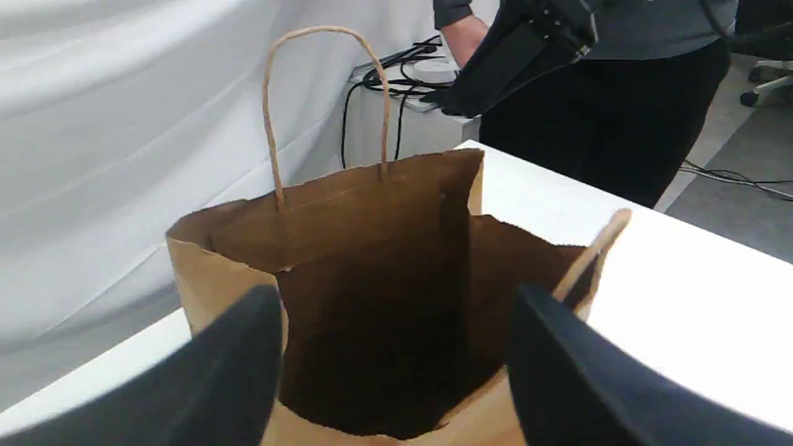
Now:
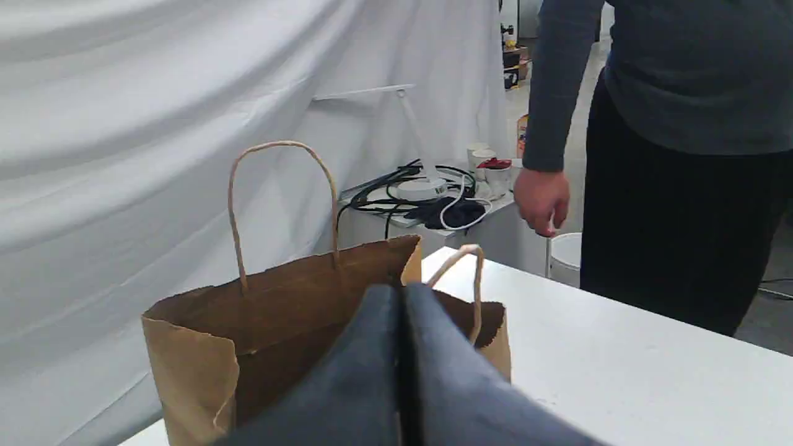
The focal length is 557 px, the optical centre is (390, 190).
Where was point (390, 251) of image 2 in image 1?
[445, 164]
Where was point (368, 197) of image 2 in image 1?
[381, 76]
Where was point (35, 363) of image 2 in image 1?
[40, 235]
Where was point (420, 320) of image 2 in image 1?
on the gripper
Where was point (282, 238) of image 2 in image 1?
[294, 113]
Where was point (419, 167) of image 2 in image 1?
[436, 45]
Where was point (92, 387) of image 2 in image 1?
[101, 259]
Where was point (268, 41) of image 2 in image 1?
out of view
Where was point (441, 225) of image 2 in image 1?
[459, 111]
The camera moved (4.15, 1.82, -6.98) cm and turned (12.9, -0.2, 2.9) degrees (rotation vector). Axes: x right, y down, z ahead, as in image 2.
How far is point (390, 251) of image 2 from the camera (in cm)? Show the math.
Same point in image 1: (445, 164)
Lens distortion: small
Without the rotation = (445, 164) rotated by (-12.9, 0.2, -2.9) degrees = (450, 288)
Shift in x = 450 - 390 = 60 px
Pixels from centre = 450 - 390 = 60 px
Depth = (focal length * move right - pixels from centre * move ahead) / shift = (557 * 4.15 - 60 * (-6.98)) / 60 = (2311.55 - (-418.8)) / 60 = 2730.35 / 60 = 45.5 cm
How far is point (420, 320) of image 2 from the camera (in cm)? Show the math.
Same point in image 1: it moves with the camera, so can't triangulate
Estimated depth ~ 9.8 cm
